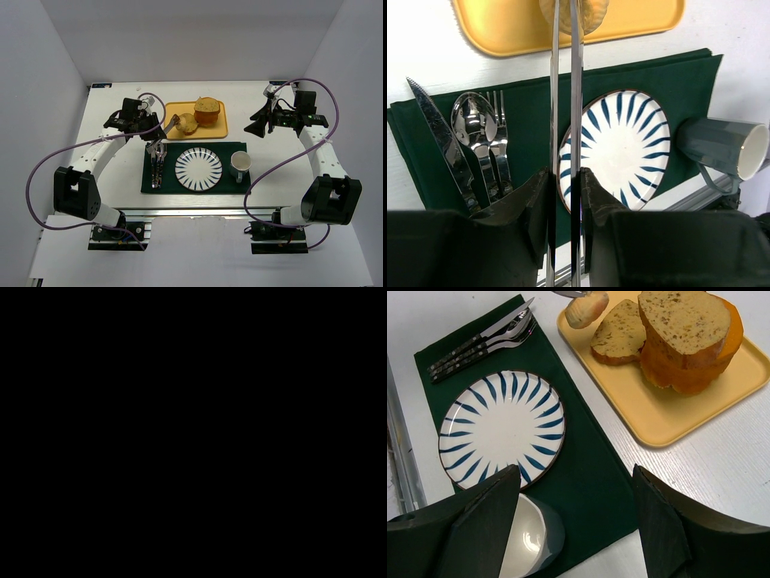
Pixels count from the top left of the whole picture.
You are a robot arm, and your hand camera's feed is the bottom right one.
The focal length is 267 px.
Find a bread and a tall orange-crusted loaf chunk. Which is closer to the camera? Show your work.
Bread: at (587, 308), depth ≈ 37.1 cm
Tall orange-crusted loaf chunk: at (688, 336), depth ≈ 29.2 cm
Comparison: 29.2 < 37.1
Answer: tall orange-crusted loaf chunk
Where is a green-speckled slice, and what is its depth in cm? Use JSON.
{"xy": [619, 333], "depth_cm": 41.9}
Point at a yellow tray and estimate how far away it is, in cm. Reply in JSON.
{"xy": [655, 411], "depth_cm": 38.9}
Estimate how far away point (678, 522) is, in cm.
8.0
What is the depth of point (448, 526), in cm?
7.2
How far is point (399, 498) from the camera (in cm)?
41.4
